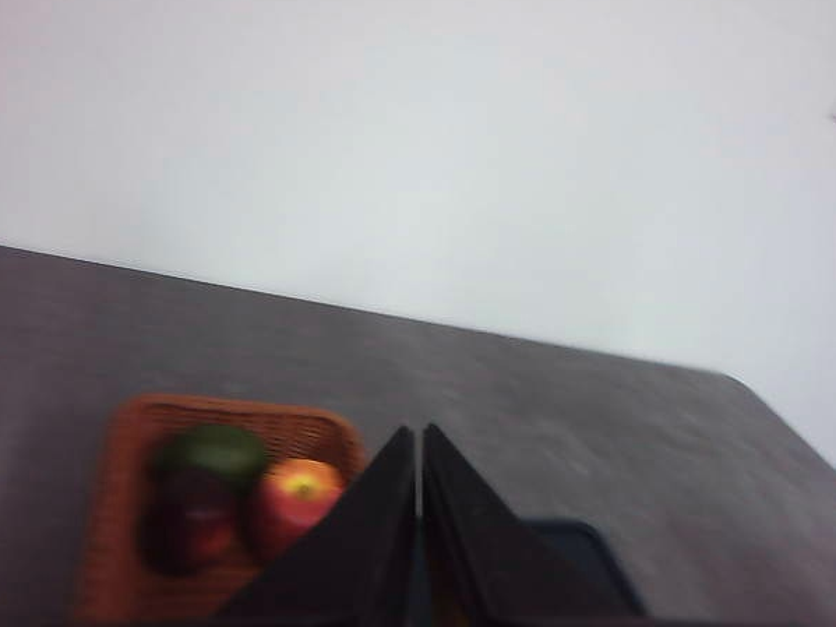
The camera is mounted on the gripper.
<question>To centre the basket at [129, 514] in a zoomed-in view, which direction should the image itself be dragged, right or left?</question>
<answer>Right.</answer>
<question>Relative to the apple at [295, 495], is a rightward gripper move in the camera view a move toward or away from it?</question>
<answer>Away from.</answer>
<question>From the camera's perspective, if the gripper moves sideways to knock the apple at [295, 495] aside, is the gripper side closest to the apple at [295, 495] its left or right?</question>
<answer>Left.</answer>
